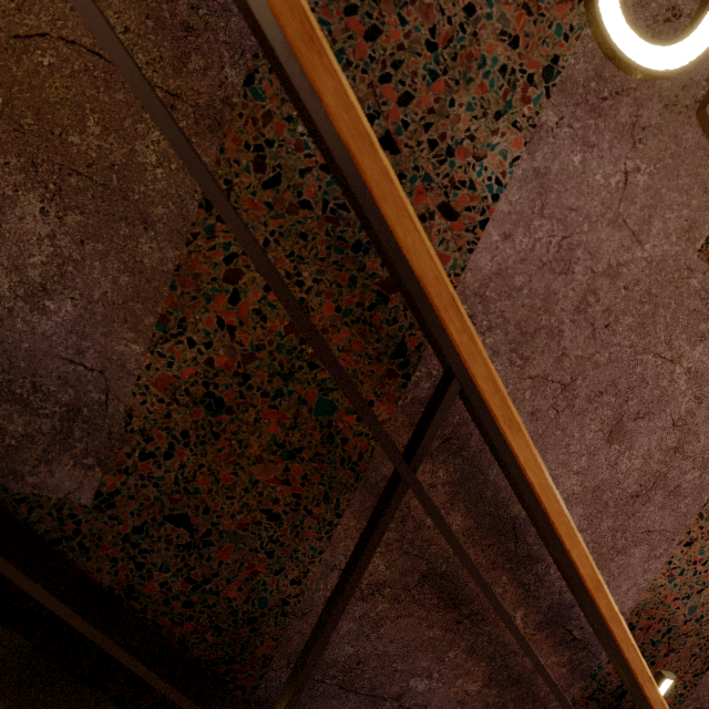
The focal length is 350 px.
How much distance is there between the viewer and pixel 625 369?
0.86 meters

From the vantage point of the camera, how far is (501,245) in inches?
28.5

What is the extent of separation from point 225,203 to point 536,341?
687mm

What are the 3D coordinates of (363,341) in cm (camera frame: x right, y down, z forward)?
(2, -3, 72)

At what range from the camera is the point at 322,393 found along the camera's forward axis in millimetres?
736

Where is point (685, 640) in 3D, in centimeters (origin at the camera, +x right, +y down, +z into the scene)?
(109, 95, 117)

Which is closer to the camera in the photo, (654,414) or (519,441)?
(519,441)

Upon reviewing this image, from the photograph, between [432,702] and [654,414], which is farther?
[432,702]

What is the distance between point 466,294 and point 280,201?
408 millimetres

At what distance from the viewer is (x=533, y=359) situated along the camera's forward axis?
31.7 inches

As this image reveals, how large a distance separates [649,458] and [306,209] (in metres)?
1.07

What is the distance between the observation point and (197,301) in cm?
65

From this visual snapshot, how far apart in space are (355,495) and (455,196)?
0.67m

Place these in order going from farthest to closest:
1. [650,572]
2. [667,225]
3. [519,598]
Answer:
[650,572] → [519,598] → [667,225]

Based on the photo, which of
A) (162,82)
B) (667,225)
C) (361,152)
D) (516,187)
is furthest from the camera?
(667,225)

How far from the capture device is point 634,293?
809 millimetres

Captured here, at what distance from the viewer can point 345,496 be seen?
2.64 feet

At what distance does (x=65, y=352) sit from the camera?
63cm

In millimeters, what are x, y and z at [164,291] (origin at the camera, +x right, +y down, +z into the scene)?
(-341, -112, 636)

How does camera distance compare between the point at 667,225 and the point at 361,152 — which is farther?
the point at 667,225

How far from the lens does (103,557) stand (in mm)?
739

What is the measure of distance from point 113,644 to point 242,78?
956 mm

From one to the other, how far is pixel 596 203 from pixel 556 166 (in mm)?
123
